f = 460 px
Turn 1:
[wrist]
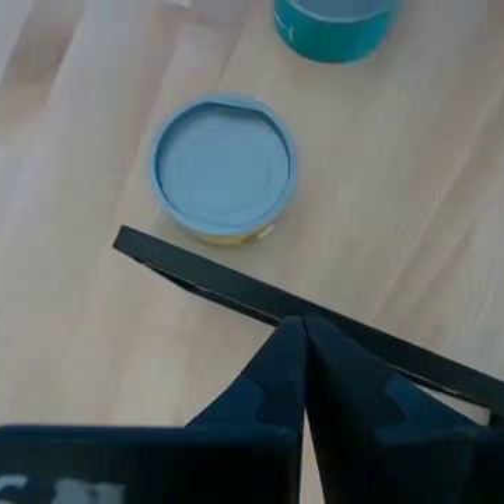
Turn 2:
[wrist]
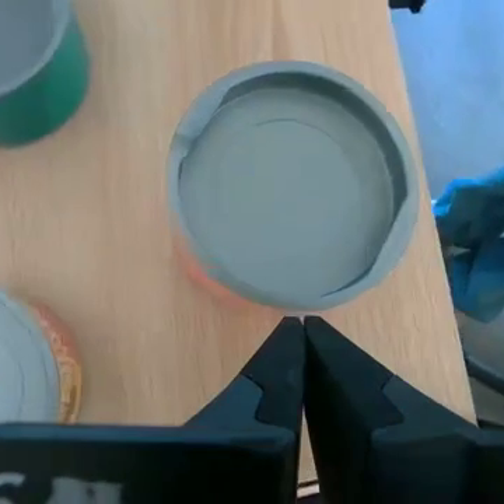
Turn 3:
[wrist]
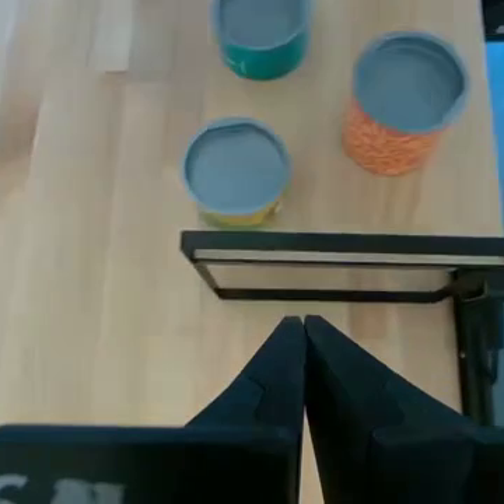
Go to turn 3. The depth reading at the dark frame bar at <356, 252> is 10.1 inches.
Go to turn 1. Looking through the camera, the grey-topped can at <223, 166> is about 8.0 inches away.
